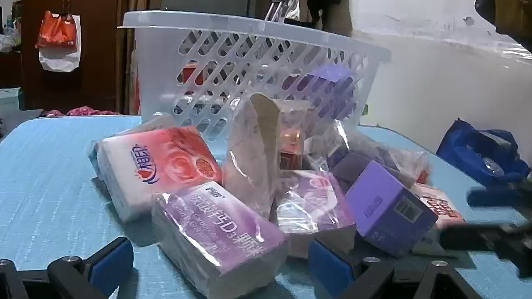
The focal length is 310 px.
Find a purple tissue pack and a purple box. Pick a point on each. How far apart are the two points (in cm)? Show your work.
Purple tissue pack: pixel (220, 234), depth ≈ 13.2 cm
Purple box: pixel (391, 209), depth ≈ 14.7 cm
Offset across the image ≈ 9.1 cm
Depth offset = 14.7 − 13.2 = 1.5 cm
Straight-line distance = √(offset across the image² + depth offset²) = √(9.1² + 1.5²) = 9.2 cm
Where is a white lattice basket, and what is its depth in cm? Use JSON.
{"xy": [245, 59], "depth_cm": 25.4}
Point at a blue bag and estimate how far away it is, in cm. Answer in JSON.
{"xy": [479, 159], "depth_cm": 53.2}
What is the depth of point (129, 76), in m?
2.29
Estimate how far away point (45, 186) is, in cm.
21.4
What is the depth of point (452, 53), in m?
0.66
